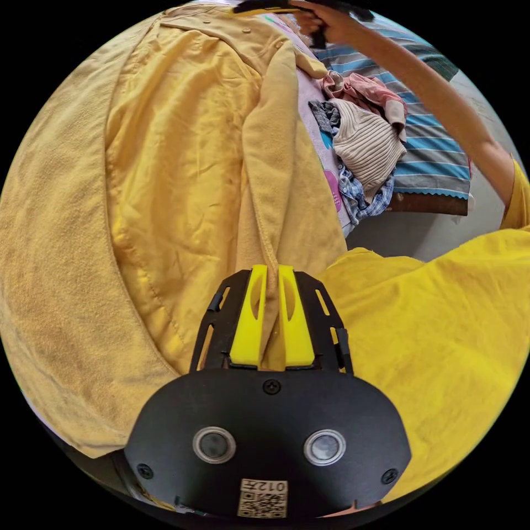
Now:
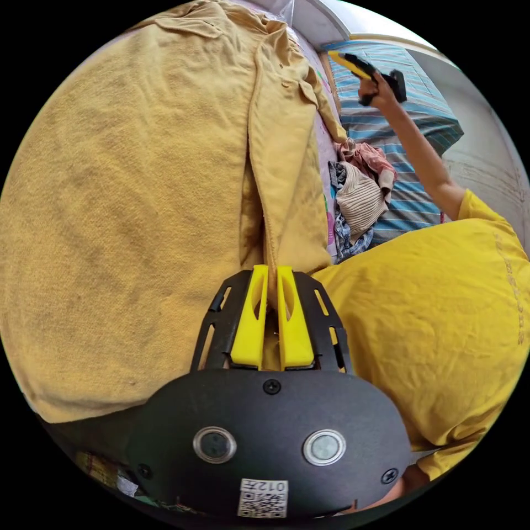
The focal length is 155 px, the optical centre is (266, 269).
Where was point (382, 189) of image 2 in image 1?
[393, 125]
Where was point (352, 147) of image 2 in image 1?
[339, 80]
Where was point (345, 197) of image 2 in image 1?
[346, 144]
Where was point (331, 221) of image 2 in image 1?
[333, 181]
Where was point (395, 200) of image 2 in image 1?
[411, 138]
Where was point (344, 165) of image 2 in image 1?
[334, 103]
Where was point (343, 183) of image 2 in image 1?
[338, 126]
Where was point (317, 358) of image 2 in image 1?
on the gripper
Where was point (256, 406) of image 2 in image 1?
on the gripper
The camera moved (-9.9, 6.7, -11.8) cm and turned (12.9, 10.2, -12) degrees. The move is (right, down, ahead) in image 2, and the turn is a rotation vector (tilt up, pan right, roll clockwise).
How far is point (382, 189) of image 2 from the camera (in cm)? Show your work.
Match in image 1: (393, 125)
Lens distortion: too large to triangulate
Depth ≈ 54.6 cm
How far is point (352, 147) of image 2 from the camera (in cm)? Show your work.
Match in image 1: (339, 80)
Lens distortion: too large to triangulate
Depth ≈ 55.5 cm
